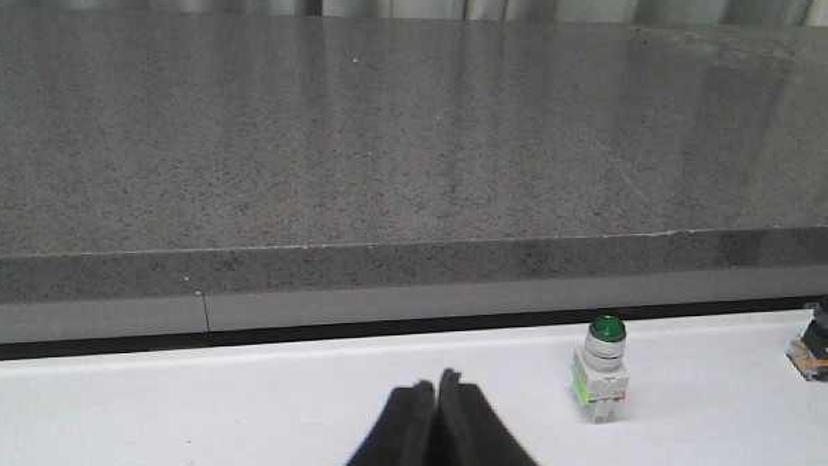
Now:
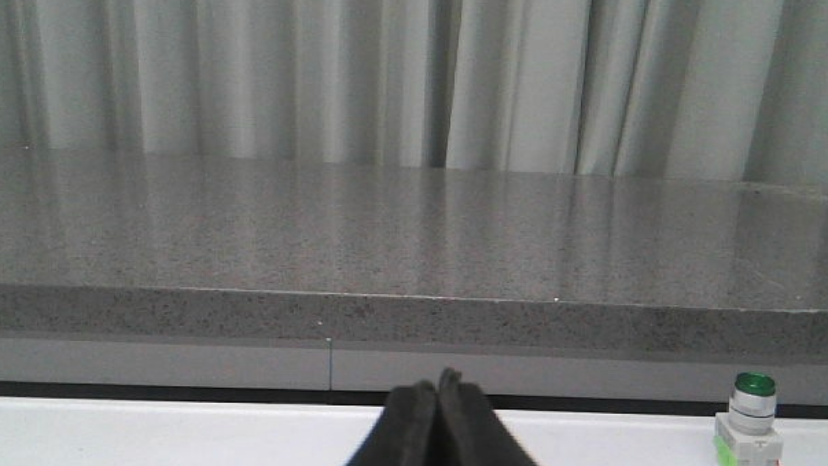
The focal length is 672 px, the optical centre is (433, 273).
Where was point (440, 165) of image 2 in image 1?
[316, 11]
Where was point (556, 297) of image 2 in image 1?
[431, 235]
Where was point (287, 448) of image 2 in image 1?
[169, 410]
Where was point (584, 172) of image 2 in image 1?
[473, 16]
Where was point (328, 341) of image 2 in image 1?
[198, 294]
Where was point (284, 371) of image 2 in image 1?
[158, 321]
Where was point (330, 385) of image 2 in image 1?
[206, 328]
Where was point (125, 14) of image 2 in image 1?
out of view
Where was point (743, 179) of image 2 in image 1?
[634, 20]
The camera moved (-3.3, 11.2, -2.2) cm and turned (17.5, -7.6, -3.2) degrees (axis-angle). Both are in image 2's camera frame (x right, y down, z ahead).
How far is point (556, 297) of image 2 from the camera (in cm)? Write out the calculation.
Same point in image 1: (431, 235)
Lens distortion: small
Without the rotation = (431, 235) rotated by (-17.5, 7.6, 3.2) degrees = (519, 447)
Parallax in y = 447 − 297 = 150 px
Pixels from centre = 447 − 273 = 174 px
Depth = (focal length × move down − pixels from centre × move ahead) ÷ parallax = (672 × 11.2 − 174 × (-2.2)) ÷ 150 = (7526.4 − (-382.8)) ÷ 150 = 7909.2 ÷ 150 = 52.7 cm
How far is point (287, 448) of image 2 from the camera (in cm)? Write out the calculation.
Same point in image 1: (169, 410)
Lens distortion: small
Without the rotation = (169, 410) rotated by (-17.5, 7.6, 3.2) degrees = (231, 619)
Parallax in y = 619 − 448 = 171 px
Pixels from centre = 619 − 273 = 346 px
Depth = (focal length × move down − pixels from centre × move ahead) ÷ parallax = (672 × 11.2 − 346 × (-2.2)) ÷ 171 = (7526.4 − (-761.2)) ÷ 171 = 8287.6 ÷ 171 = 48.5 cm
